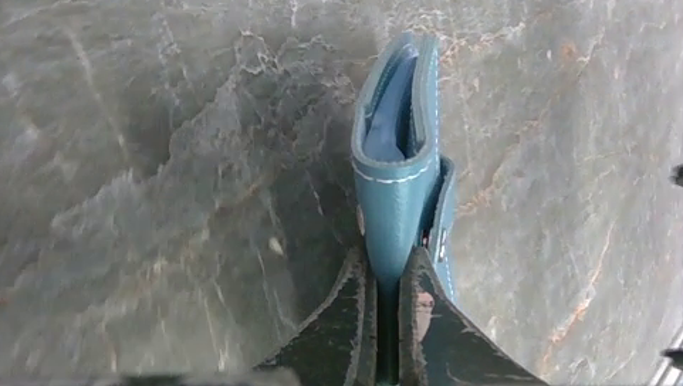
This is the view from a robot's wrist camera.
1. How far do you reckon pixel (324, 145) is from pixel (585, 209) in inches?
8.6 inches.
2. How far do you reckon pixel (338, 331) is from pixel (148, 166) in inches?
2.8 inches.
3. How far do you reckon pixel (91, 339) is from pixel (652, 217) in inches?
16.8 inches.
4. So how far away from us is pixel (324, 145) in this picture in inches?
7.3 inches.
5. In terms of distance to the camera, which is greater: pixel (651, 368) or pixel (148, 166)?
Pixel (651, 368).
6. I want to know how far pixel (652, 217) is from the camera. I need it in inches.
17.7 inches.
